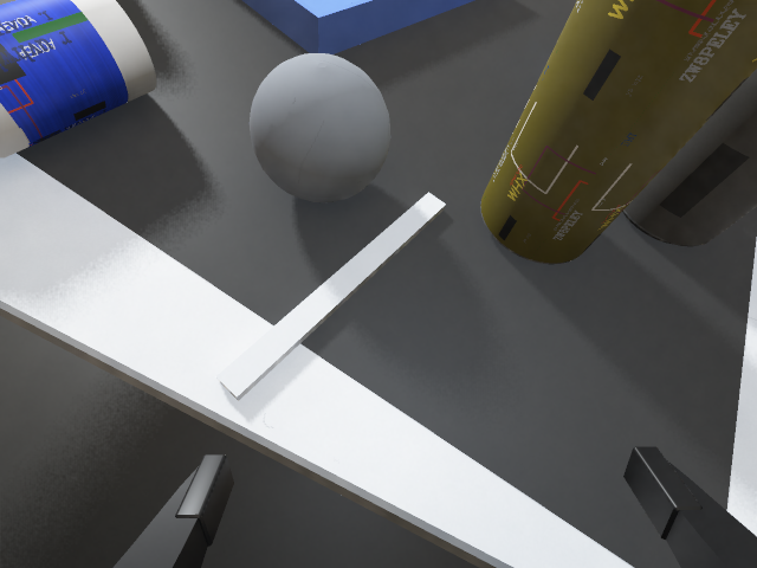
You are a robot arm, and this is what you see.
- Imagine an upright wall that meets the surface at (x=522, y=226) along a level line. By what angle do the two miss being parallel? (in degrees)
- 0°
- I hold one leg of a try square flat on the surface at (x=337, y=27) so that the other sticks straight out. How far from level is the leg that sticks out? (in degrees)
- 0°
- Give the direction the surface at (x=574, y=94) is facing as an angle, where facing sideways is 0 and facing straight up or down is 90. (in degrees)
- 0°
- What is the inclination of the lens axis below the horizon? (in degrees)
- 58°
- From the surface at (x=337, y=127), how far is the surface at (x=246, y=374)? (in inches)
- 3.6 inches
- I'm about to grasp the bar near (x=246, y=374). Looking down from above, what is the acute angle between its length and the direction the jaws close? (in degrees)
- 49°
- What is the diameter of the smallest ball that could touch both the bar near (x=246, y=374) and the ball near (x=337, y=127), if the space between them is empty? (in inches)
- 0.8 inches
